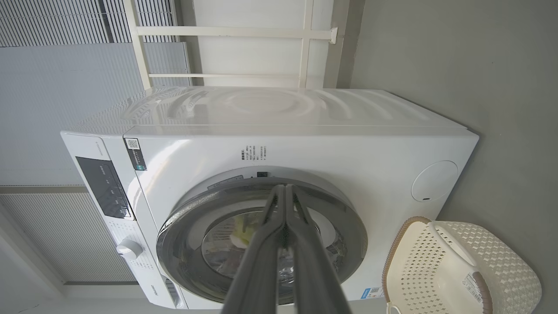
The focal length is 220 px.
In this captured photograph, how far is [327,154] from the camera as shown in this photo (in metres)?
0.389

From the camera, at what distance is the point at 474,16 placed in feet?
1.327

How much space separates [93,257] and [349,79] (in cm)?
195.7

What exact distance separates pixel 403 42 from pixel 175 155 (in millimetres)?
697

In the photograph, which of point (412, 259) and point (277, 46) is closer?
point (412, 259)

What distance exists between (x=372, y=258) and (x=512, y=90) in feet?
1.584

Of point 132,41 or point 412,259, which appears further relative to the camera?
point 132,41

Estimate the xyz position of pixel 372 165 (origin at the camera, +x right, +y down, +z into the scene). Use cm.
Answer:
(18.2, 2.0, 41.0)

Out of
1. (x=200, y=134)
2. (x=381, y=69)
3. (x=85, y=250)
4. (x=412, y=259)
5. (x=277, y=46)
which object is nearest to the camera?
(x=200, y=134)

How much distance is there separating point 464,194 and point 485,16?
358mm

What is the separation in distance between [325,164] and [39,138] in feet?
4.632

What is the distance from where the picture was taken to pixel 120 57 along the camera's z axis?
0.870 metres

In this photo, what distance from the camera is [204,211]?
0.373m

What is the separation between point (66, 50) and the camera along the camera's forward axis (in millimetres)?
831

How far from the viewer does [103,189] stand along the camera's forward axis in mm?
404

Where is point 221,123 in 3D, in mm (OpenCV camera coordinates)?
(-103, -59, 393)

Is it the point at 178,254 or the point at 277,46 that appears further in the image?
the point at 277,46

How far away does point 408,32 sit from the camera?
0.598 m

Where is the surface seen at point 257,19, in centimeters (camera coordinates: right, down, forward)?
(-8.1, -56.1, 87.0)

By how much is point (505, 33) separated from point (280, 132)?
436 mm

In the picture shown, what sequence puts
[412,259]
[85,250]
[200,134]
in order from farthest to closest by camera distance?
1. [85,250]
2. [412,259]
3. [200,134]

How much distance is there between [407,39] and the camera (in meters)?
0.601

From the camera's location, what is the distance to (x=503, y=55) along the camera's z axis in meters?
0.355
